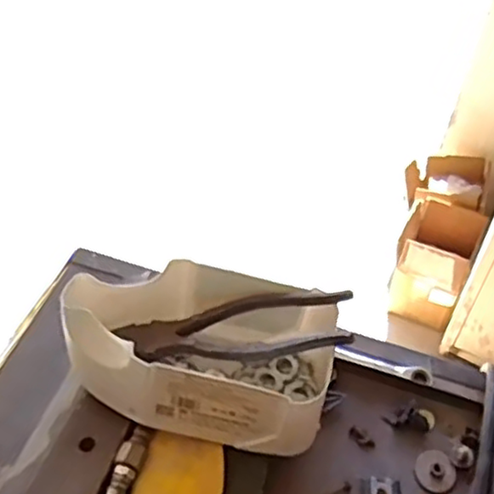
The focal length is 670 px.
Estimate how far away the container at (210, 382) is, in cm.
45.7
